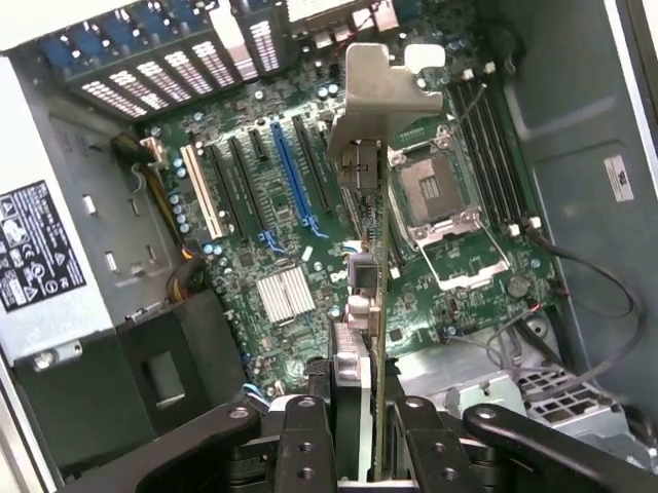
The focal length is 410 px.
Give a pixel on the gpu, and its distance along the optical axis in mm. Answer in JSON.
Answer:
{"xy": [382, 98], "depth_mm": 96}

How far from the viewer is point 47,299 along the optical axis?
0.23 m

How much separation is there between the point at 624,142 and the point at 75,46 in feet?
1.15

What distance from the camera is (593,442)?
311 mm

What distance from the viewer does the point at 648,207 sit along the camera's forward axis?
25.2cm

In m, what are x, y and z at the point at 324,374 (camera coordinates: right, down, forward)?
(-0.001, 0.041, 0.135)

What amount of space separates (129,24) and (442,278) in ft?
1.03

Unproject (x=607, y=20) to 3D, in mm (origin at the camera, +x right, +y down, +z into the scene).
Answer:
(164, -136, 235)

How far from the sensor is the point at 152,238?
1.087 ft

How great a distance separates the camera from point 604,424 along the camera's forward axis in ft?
1.03

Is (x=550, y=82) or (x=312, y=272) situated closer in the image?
(x=550, y=82)

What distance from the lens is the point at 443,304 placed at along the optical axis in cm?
38.3

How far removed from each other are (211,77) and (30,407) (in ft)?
0.87

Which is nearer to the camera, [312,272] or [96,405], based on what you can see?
[96,405]

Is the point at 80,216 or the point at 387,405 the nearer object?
the point at 387,405

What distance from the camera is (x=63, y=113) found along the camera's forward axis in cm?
26.0

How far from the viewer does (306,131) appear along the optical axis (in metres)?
0.37

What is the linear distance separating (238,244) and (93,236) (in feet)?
0.47

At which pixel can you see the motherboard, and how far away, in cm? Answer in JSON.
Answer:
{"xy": [288, 294], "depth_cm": 37.3}
